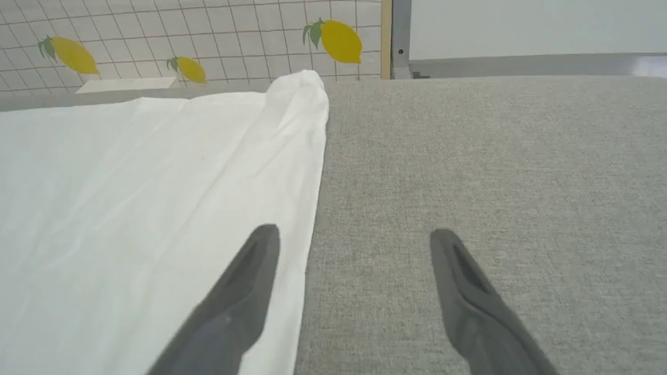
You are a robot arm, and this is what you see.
the spot at pixel column 120, row 229 / the lemon-patterned tiled wall at column 115, row 3 distance - 0.714 m.
distance between the spot at pixel column 21, row 234 and the spot at pixel column 281, row 106 - 0.169 m.
the lemon-patterned tiled wall at column 115, row 3 depth (from camera) - 0.723 m.
